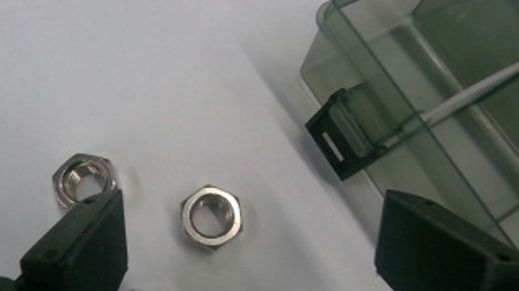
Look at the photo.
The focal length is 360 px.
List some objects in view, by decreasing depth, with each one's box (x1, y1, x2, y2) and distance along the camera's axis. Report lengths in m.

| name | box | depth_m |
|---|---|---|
| silver metal hex nut | [181, 185, 243, 250] | 0.126 |
| silver metal hex nut | [52, 154, 119, 209] | 0.122 |

